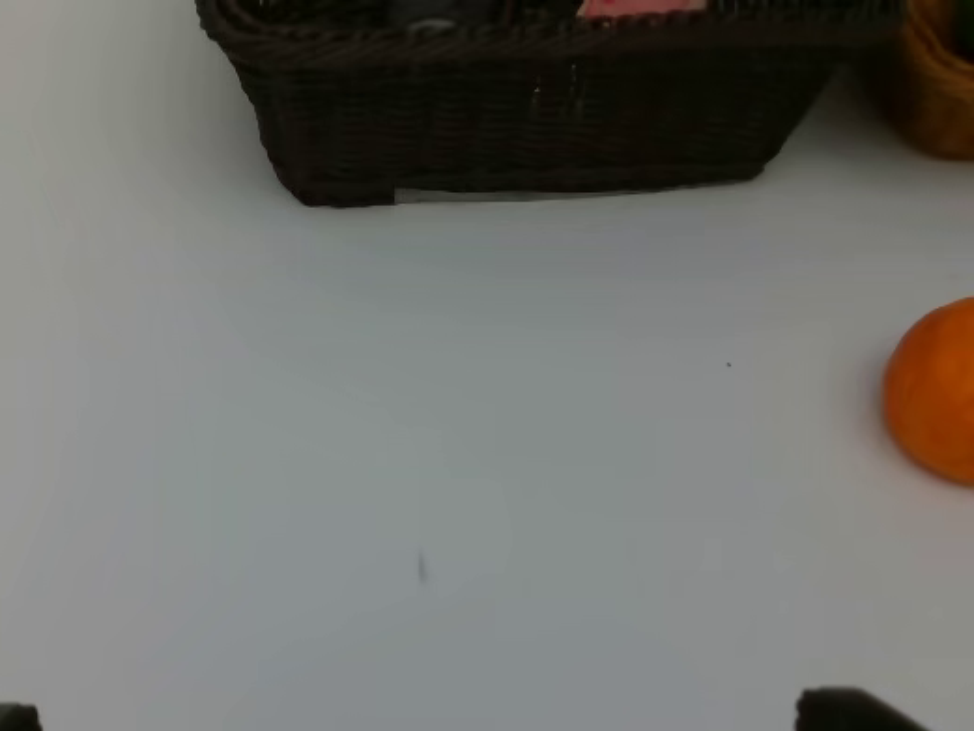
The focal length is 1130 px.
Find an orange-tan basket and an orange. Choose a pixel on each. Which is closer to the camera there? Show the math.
Orange-tan basket: pixel (918, 75), depth ≈ 52.8 cm
Orange: pixel (930, 369), depth ≈ 44.7 cm
Compare the depths: 44.7 < 52.8
Closer: orange
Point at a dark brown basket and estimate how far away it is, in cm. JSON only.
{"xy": [372, 111], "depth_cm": 48.7}
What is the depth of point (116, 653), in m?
0.40
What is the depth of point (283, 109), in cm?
48.3
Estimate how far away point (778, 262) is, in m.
0.53
